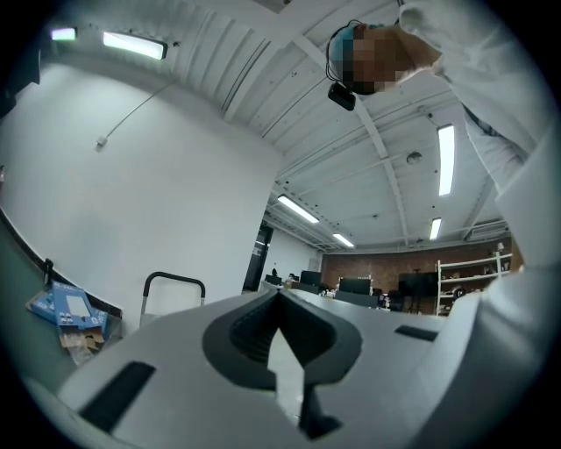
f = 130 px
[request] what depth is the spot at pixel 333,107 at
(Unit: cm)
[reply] 114 cm
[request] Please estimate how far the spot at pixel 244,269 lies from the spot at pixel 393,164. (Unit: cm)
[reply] 250 cm
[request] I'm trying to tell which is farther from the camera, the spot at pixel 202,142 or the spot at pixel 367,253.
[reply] The spot at pixel 367,253
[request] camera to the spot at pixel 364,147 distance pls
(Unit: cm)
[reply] 149 cm
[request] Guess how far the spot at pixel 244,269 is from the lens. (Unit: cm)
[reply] 132 cm
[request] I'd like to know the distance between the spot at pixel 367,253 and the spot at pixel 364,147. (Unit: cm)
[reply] 418 cm
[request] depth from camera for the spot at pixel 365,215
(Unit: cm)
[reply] 299 cm
